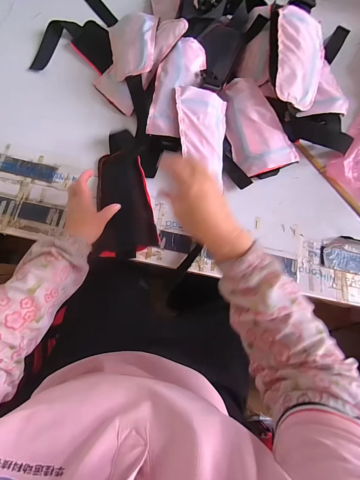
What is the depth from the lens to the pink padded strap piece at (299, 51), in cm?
54.8
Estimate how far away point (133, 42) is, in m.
0.545
